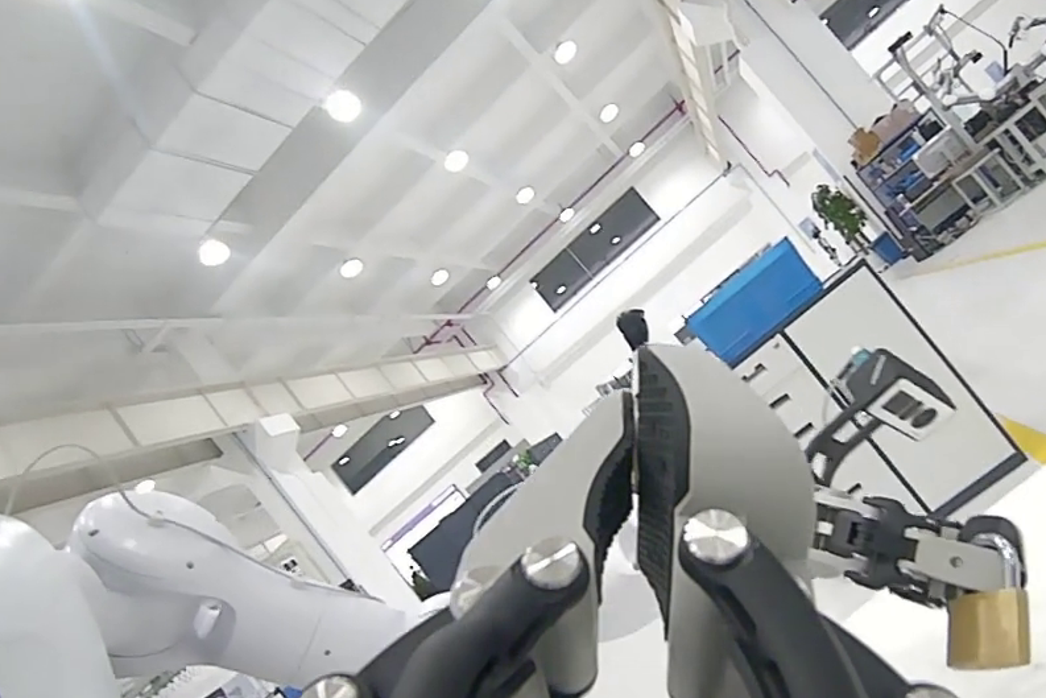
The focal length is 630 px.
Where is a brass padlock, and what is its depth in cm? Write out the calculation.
Pixel: (987, 622)
Opposite edges: (987, 591), (990, 669)
Span in pixels = √((990 - 987)² + (669 - 591)²) = 78 px
Real span ≈ 3.5 cm
Distance from the camera = focal length · real span / span in pixels = 630 · 3.5 / 78 = 28.3 cm
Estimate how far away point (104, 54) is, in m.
2.696
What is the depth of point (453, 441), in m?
6.257
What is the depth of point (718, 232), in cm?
616.8
